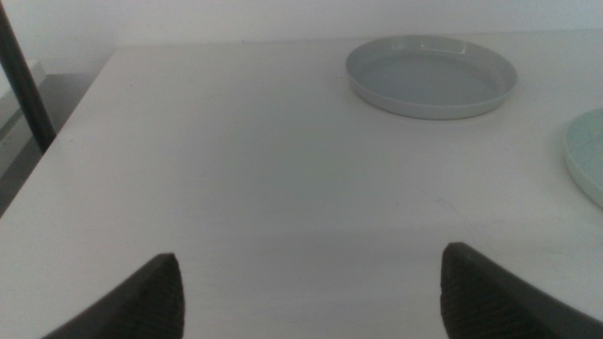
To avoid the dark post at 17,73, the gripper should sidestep right.
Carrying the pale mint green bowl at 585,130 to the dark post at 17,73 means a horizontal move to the left in the frame.
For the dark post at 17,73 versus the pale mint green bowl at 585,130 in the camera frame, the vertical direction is up.
